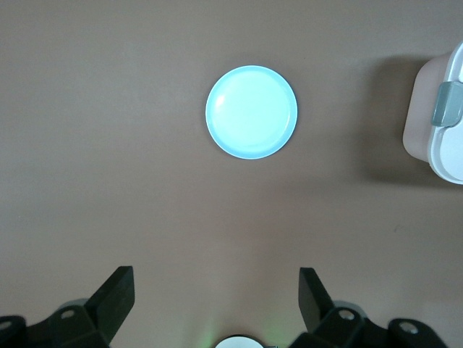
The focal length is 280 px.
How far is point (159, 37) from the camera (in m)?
0.56
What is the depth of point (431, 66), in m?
0.49
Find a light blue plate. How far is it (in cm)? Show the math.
Location: (251, 105)
Edge pixels: (251, 66), (251, 159)
Size in pixels = 159 − 66 = 93 px
Actual size ≈ 18.5 cm
Distance from the camera = focal length × actual size / size in pixels = 280 × 18.5 / 93 = 55.7 cm
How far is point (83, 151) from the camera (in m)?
0.63
